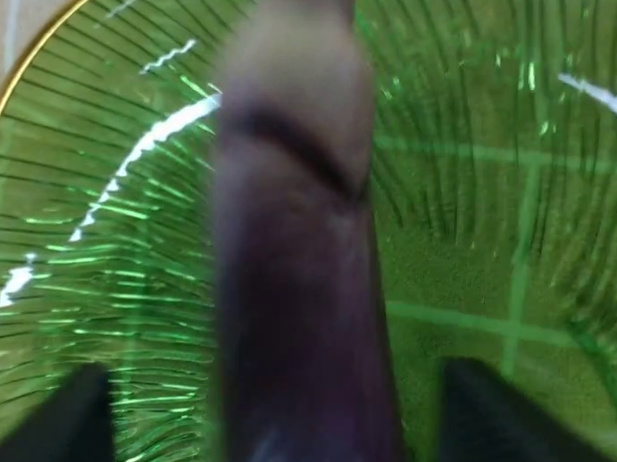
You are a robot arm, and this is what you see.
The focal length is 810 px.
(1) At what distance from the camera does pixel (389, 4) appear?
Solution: Along the camera's viewing axis, pixel (389, 4) is 16 cm out.
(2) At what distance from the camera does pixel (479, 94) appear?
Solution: Along the camera's viewing axis, pixel (479, 94) is 17 cm out.
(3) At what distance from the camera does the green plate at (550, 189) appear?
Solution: Along the camera's viewing axis, the green plate at (550, 189) is 17 cm out.
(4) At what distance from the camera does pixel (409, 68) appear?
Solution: Along the camera's viewing axis, pixel (409, 68) is 17 cm out.
